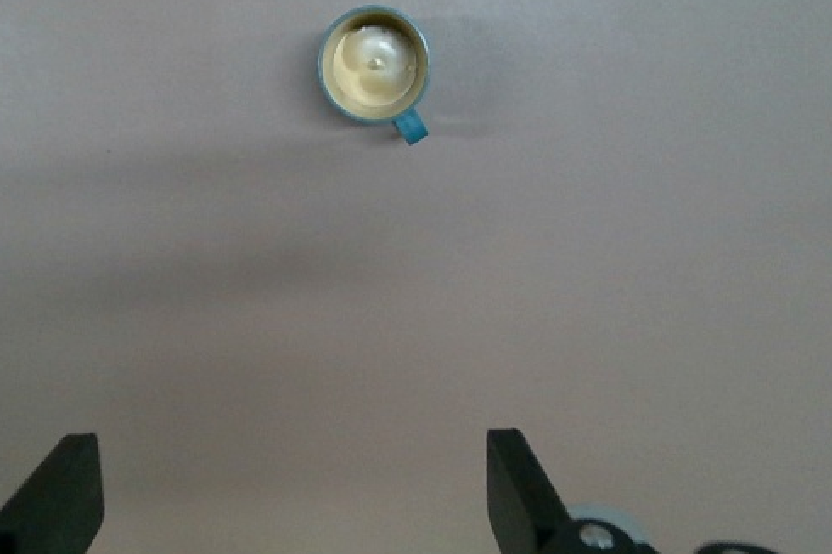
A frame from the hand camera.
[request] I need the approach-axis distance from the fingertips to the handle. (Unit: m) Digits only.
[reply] 0.380
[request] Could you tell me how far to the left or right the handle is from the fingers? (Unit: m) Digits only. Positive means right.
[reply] 0.071
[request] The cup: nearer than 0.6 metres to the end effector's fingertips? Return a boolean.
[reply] true
